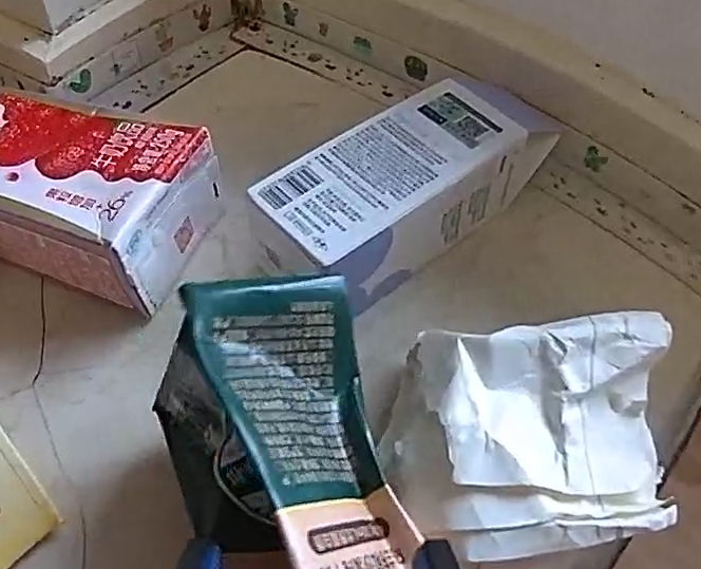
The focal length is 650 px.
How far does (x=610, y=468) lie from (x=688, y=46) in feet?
0.45

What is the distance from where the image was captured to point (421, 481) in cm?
13.3

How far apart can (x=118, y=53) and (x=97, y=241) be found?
0.12 metres

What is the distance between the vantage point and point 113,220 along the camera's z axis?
168 mm

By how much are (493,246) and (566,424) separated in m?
0.09

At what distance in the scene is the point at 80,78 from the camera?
231 mm

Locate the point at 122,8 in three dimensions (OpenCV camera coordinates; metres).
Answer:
(-0.089, -0.114, 0.233)

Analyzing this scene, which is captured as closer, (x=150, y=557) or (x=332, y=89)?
(x=150, y=557)

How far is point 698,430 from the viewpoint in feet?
0.54

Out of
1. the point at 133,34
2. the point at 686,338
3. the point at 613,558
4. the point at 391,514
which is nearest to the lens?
the point at 391,514

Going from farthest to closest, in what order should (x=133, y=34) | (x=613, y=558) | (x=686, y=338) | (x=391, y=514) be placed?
(x=133, y=34) → (x=686, y=338) → (x=613, y=558) → (x=391, y=514)

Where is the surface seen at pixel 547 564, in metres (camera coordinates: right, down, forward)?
(0.044, 0.060, 0.128)

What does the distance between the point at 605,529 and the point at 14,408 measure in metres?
0.17

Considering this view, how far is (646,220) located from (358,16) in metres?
0.14

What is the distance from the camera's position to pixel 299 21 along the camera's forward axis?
0.27 m

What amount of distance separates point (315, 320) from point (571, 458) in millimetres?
64

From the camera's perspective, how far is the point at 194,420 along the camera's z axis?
0.425ft

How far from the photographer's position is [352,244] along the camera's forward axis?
0.17 metres

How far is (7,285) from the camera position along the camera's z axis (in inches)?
7.94

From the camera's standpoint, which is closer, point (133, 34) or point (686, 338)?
point (686, 338)

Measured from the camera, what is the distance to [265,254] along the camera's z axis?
0.21 metres

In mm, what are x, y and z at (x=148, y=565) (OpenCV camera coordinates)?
(-53, 72, 151)

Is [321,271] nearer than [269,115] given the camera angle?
Yes
